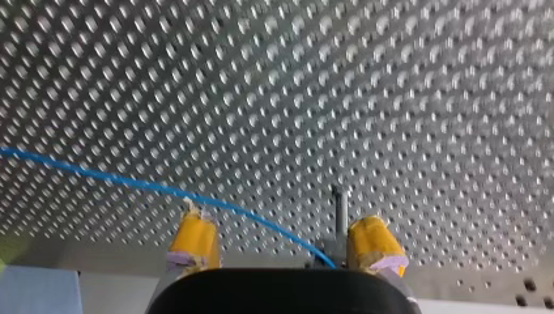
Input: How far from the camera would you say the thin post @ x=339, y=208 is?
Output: Close to 364 mm.
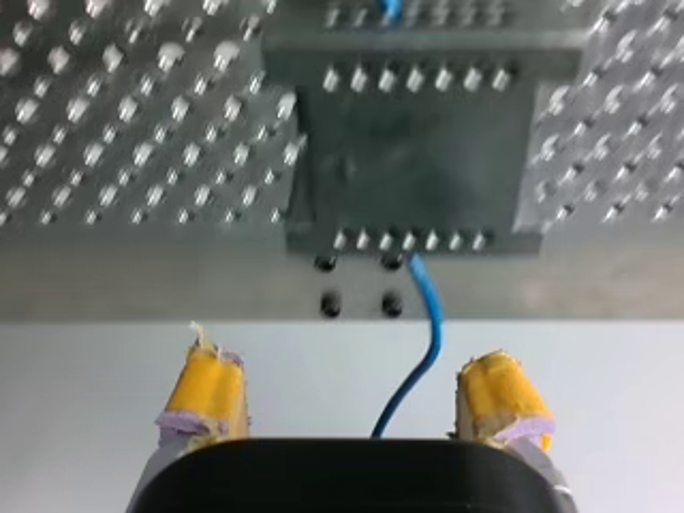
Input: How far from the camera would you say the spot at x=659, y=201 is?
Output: Close to 263 mm.
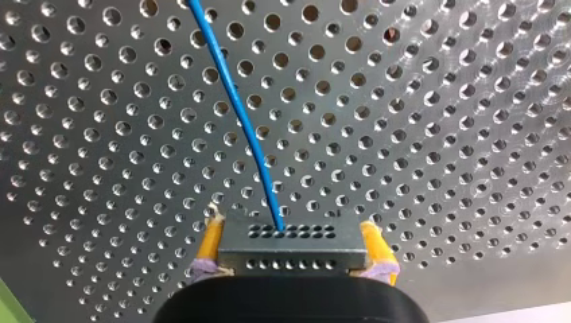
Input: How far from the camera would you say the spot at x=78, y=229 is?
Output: Close to 280 mm.
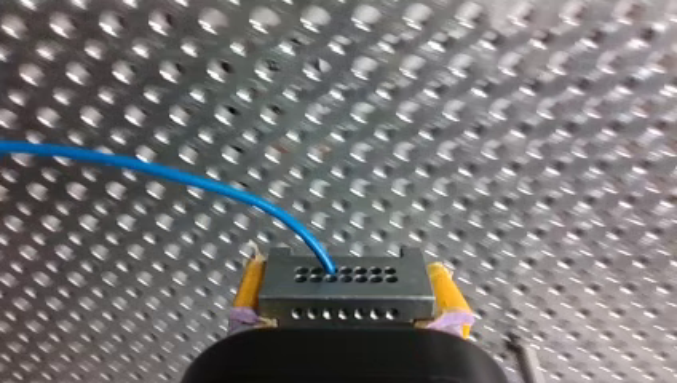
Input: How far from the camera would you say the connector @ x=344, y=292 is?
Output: Close to 110 mm.
